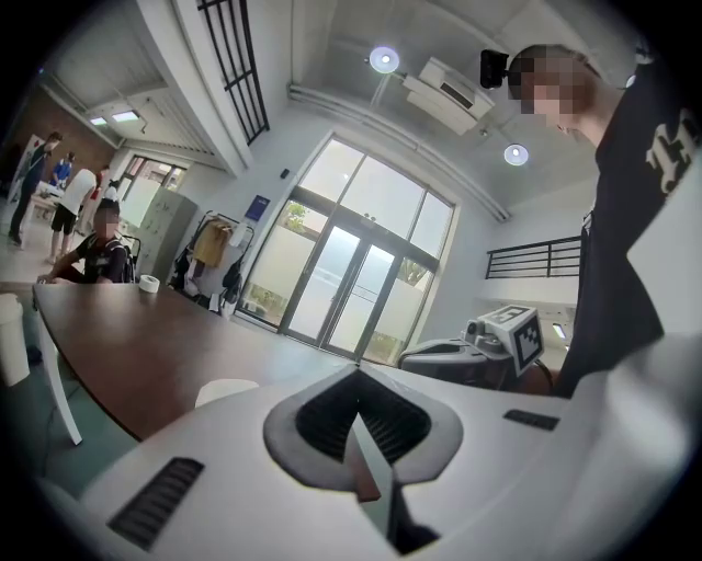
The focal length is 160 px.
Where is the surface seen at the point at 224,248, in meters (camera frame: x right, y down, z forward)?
(-2.210, -0.542, 2.341)

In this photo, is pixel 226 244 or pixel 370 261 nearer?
pixel 226 244

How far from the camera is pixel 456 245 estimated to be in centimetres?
334.7

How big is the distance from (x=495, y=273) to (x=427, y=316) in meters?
2.051

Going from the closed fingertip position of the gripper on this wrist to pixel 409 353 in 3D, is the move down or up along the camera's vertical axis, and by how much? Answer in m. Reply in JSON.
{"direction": "down", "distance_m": 0.045}

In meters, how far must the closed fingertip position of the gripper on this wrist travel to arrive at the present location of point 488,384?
0.183

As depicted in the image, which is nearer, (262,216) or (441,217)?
(262,216)

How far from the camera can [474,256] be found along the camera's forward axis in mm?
3436

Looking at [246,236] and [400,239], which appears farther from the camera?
[400,239]

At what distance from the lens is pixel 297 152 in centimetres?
271.2

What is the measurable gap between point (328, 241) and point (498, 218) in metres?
4.423

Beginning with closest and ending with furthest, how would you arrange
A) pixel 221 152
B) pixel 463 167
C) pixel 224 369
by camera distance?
1. pixel 224 369
2. pixel 221 152
3. pixel 463 167

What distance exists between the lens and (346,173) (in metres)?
3.235

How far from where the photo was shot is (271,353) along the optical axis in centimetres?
72.2

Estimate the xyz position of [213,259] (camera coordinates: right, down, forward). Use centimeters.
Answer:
(-231.2, -34.4, 220.1)

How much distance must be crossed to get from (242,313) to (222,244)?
4.291ft

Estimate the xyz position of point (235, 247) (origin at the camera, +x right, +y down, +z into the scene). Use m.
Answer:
(-2.023, -0.560, 2.407)

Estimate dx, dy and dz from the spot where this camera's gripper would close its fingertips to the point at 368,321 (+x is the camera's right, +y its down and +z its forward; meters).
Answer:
(0.243, 0.771, 3.105)

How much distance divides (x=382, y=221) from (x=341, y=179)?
1.277 metres

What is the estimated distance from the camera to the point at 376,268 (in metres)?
3.298

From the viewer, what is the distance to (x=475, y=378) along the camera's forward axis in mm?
160

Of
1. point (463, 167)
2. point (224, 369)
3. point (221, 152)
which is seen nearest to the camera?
point (224, 369)

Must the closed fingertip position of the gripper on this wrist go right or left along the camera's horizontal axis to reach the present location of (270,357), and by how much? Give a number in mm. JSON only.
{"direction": "left", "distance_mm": 402}

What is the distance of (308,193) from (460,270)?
11.841ft

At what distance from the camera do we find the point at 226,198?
2.412 m

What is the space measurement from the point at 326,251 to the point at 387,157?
271.1 centimetres

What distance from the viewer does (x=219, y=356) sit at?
488mm
